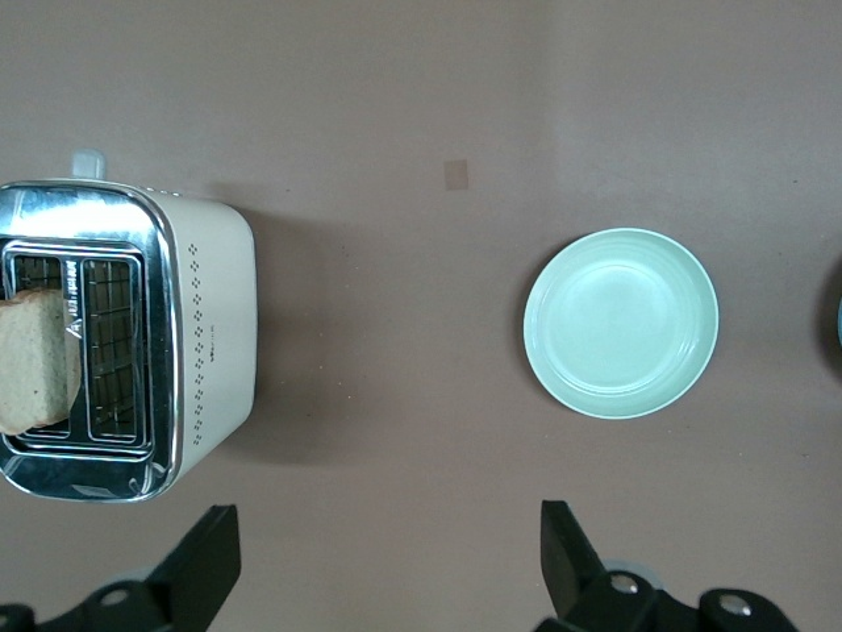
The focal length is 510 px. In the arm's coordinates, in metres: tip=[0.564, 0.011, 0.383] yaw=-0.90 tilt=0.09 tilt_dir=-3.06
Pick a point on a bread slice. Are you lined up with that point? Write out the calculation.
Bread slice: at (36, 385)
Spot straight below the gripper: (433, 321)
Error right in the image ≈ -0.289 m
Error up in the image ≈ -0.014 m
Image right, in the arm's axes = (cos(yaw), sin(yaw)) = (cos(-0.90), sin(-0.90)) = (0.622, -0.783)
Image up, in the arm's axes = (-sin(yaw), cos(yaw)) = (0.783, 0.622)
Move = error right × image right + error up × image up = -0.289 × (0.622, -0.783) + (-0.014) × (0.783, 0.622) = (-0.191, 0.218) m
Goal = tip + move = (0.564, 0.011) + (-0.191, 0.218) = (0.373, 0.229) m
Distance to move = √((-0.191)² + 0.218²) = 0.290 m
Lined up (within 0.02 m)? 0.290 ≥ 0.02, so no
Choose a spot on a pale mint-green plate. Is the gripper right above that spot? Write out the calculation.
Pale mint-green plate: at (621, 321)
Spot straight below the gripper: (433, 321)
Error right in the image ≈ 0.198 m
Error up in the image ≈ -0.001 m
Image right, in the arm's axes = (cos(yaw), sin(yaw)) = (cos(-0.90), sin(-0.90)) = (0.622, -0.783)
Image up, in the arm's axes = (-sin(yaw), cos(yaw)) = (0.783, 0.622)
Move = error right × image right + error up × image up = 0.198 × (0.622, -0.783) + (-0.001) × (0.783, 0.622) = (0.122, -0.156) m
Goal = tip + move = (0.564, 0.011) + (0.122, -0.156) = (0.686, -0.145) m
Distance to move = √(0.122² + (-0.156)²) = 0.198 m
Lined up (within 0.02 m)? 0.198 ≥ 0.02, so no
